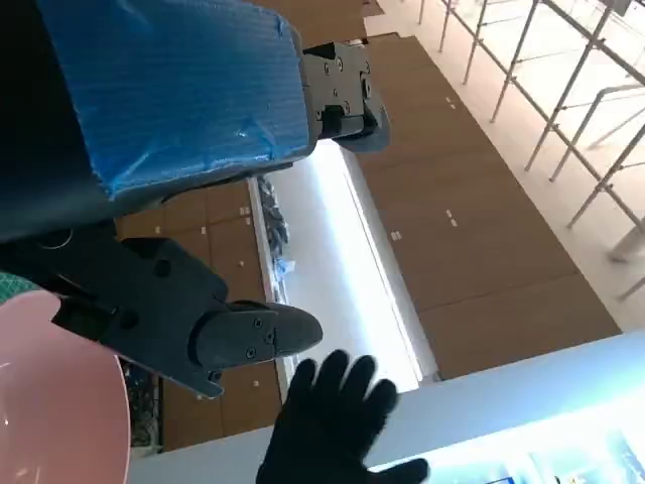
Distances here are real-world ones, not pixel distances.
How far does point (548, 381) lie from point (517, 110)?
2.53m

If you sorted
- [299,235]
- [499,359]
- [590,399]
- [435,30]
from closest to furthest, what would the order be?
[590,399] < [499,359] < [299,235] < [435,30]

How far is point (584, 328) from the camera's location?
1445 mm

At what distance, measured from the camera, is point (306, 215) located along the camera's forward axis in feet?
7.41

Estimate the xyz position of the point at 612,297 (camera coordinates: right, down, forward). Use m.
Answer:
(1.500, 0.275, 2.016)

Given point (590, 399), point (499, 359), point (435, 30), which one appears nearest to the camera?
point (590, 399)

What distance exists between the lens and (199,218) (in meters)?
2.04

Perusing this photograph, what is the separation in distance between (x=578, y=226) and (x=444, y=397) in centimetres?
190.2

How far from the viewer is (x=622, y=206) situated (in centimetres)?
221.1

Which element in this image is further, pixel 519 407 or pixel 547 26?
pixel 547 26

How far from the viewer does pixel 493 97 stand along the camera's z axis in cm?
295.9

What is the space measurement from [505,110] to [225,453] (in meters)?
2.91

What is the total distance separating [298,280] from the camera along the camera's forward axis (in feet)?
6.59

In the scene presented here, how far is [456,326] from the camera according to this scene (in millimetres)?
1520

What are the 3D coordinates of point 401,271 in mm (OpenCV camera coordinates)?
(345, 117, 1698)

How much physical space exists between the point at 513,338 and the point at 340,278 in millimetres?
835

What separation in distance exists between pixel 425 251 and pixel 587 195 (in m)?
1.36

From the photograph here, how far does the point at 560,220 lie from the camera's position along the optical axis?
232.5 centimetres

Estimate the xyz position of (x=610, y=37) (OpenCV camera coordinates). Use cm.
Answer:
(187.8, -134.3, 254.7)

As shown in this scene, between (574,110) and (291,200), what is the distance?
198.5cm

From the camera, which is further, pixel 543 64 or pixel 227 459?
pixel 543 64

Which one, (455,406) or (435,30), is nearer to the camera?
(455,406)

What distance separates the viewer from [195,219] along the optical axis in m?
2.03
